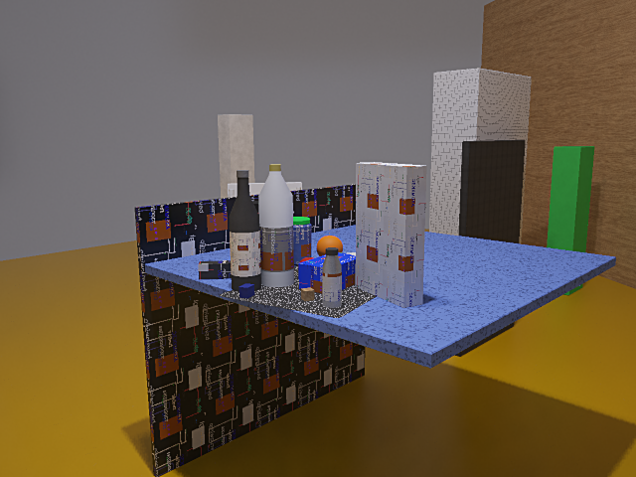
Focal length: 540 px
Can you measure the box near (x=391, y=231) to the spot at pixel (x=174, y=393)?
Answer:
3.3 ft
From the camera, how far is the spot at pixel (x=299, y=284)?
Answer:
4.5 ft
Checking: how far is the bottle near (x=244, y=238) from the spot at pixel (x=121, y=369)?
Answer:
5.4 ft
